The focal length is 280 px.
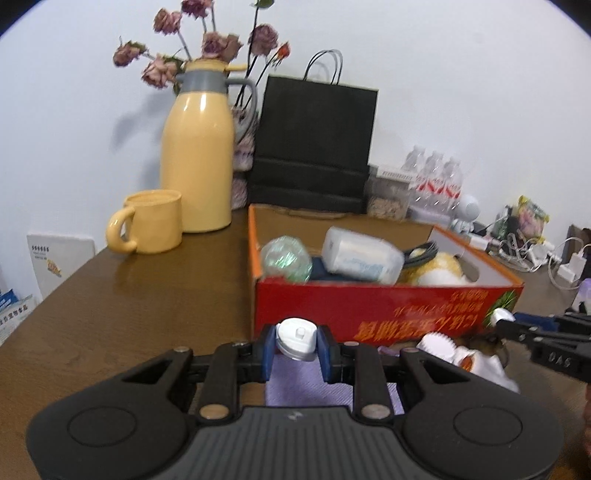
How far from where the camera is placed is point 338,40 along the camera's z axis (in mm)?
532

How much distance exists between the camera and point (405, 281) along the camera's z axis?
1.123 feet

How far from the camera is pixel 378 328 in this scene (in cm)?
23.1

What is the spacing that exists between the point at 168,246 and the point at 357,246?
27.3 centimetres

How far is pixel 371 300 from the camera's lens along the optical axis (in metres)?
0.21

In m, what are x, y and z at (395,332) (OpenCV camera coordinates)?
(0.092, 0.061, 0.238)

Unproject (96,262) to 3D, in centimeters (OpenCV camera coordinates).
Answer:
(-28.9, -0.6, 32.2)

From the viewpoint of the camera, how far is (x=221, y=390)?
6.9cm

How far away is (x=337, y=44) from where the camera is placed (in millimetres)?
537

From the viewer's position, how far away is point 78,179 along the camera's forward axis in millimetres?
651

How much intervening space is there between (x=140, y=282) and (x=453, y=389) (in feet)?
1.08

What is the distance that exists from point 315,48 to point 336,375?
2.469ft

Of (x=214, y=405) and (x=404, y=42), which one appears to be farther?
(x=404, y=42)

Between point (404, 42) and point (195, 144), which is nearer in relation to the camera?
point (195, 144)

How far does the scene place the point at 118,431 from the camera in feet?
0.14

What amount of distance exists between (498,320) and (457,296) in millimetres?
53

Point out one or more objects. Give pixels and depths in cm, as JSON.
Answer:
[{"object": "small white flip-top cap", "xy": [297, 339], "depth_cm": 14.3}]

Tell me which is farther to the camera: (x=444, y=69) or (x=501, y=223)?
(x=501, y=223)
